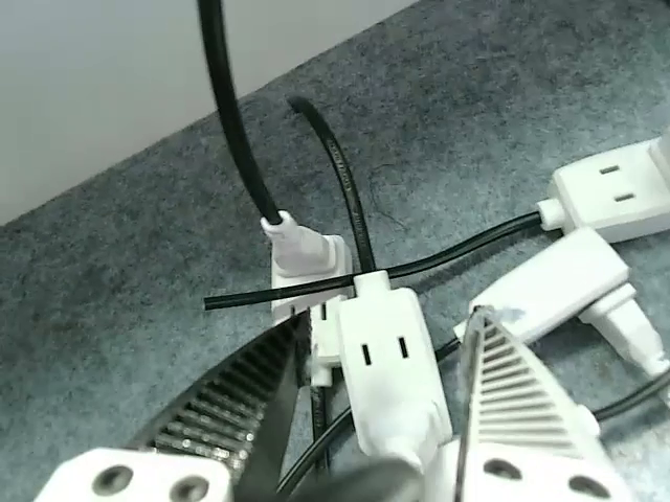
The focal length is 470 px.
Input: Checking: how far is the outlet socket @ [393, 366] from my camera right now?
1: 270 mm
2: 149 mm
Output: 2
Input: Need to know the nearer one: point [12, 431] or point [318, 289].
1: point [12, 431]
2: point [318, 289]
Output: 2
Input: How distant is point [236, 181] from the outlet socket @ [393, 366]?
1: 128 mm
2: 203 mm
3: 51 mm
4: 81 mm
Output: 1
